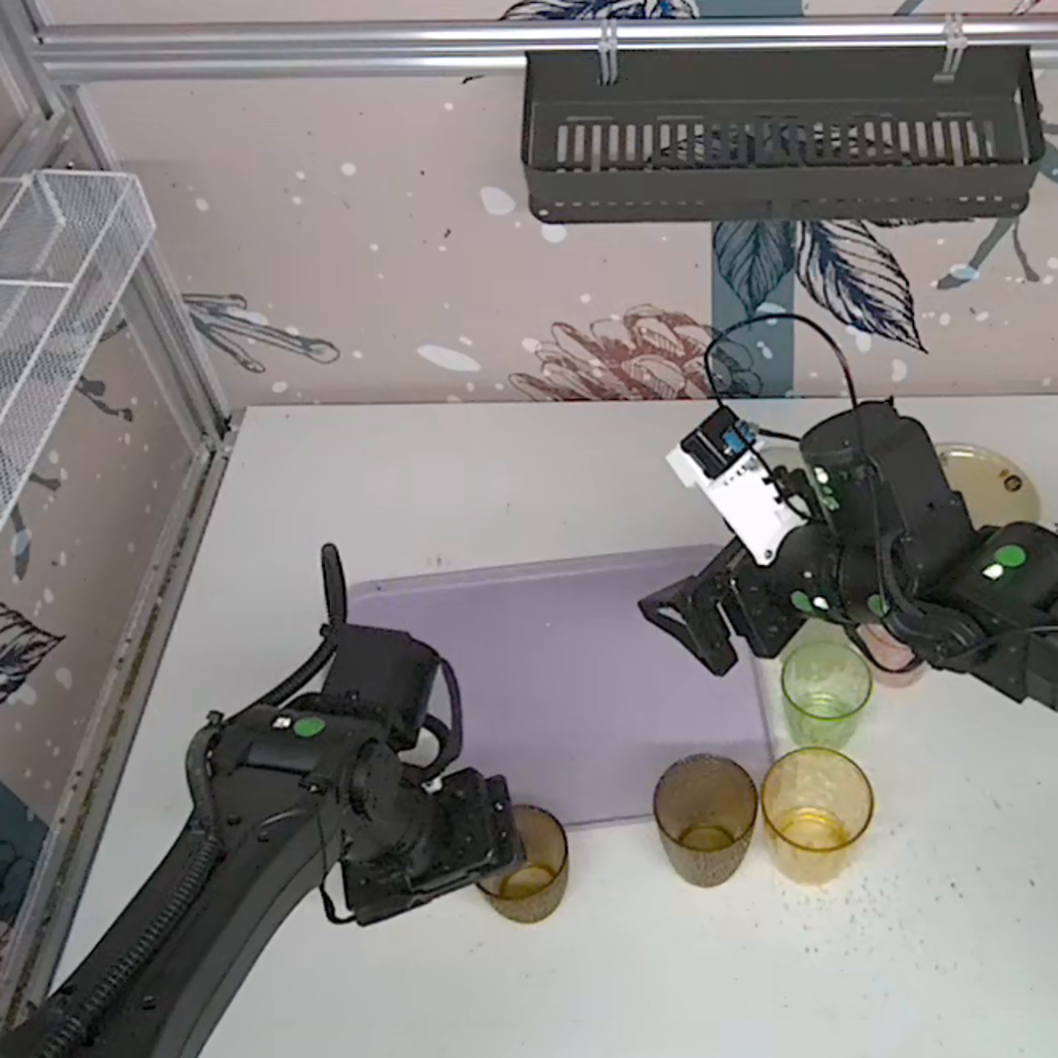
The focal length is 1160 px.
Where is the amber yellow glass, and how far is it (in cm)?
(817, 804), 93.0 cm
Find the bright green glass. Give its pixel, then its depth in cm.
(823, 689), 98.9 cm
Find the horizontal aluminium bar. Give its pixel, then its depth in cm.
(512, 45), 93.2 cm
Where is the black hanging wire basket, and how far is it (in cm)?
(777, 141), 105.9 cm
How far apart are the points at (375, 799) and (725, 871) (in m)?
0.365
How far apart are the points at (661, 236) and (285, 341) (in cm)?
41.0
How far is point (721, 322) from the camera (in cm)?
120.1
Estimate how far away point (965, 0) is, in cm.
94.8
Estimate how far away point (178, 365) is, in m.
1.191
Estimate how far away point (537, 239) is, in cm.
111.8
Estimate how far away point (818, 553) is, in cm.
68.3
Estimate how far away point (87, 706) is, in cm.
105.6
